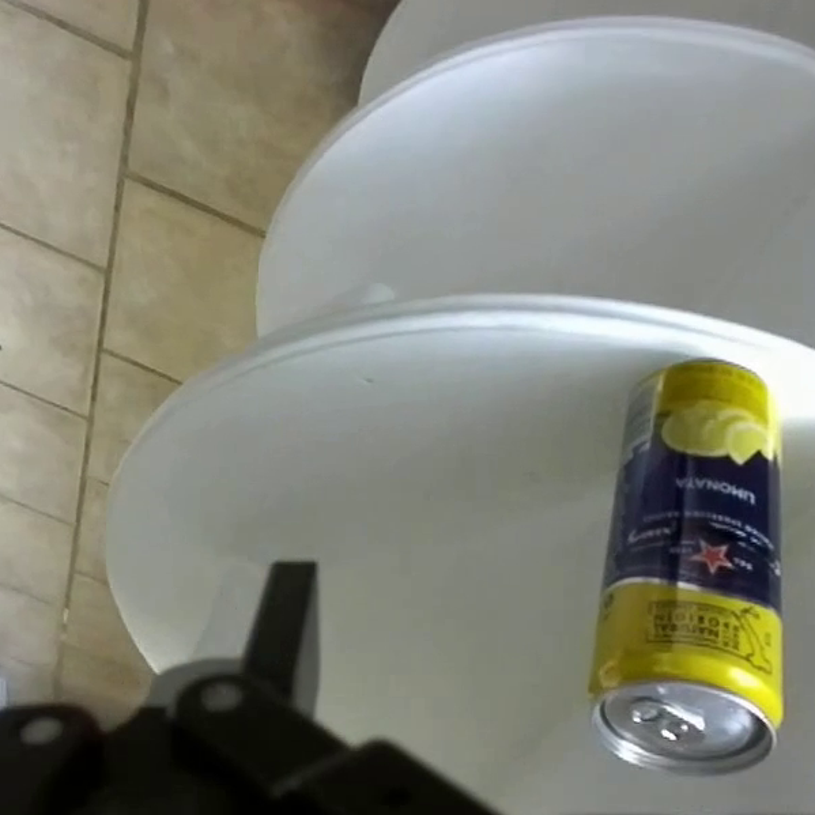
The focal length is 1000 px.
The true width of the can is 5 centimeters.
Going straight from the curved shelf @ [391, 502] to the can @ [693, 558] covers 20 centimeters.
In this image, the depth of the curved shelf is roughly 49 centimeters.
